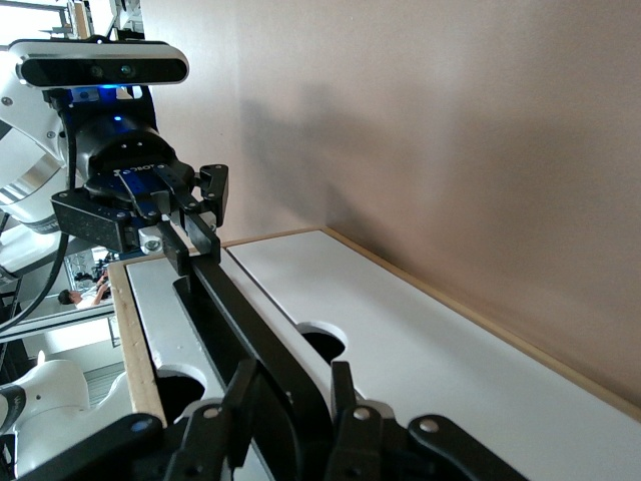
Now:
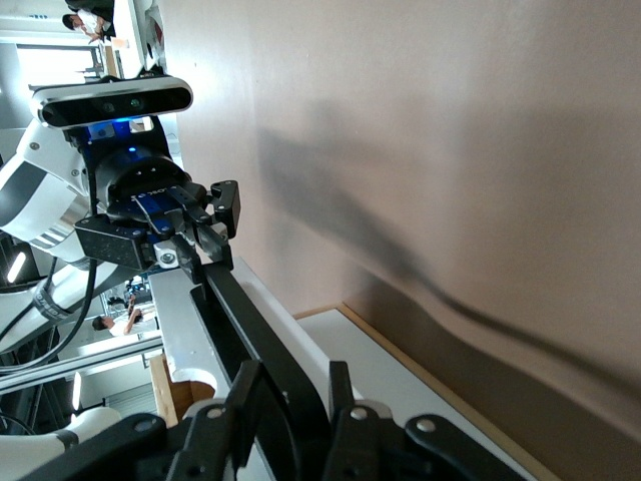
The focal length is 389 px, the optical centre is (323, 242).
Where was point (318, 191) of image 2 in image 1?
[303, 104]
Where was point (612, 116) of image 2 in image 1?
out of view
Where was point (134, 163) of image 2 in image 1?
moved
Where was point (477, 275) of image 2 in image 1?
[485, 149]
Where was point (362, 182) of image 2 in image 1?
[354, 78]
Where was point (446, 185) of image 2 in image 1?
[454, 50]
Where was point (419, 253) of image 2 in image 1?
[416, 142]
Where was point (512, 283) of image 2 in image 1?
[528, 146]
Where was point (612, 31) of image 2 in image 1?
out of view
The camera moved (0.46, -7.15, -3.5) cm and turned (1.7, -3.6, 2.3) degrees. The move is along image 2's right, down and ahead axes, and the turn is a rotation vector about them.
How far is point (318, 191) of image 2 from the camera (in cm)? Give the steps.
Match in image 1: (303, 104)
Lens distortion: small
Without the rotation = (303, 104) rotated by (-1.7, 3.6, -2.3) degrees = (322, 117)
Disparity in y = 117 - 191 = -74 px
Pixels from centre = 117 - 242 = -125 px
Depth = (focal length * move down - pixels from centre * move ahead) / disparity = (389 * (-7.15) - (-125) * (-3.5)) / (-74) = (-2781.35 - 437.5) / (-74) = -3218.85 / (-74) = 43.5 cm
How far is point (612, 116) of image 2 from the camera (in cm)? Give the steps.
Match in image 1: out of view, so can't triangulate
Estimated depth: about 16.4 cm
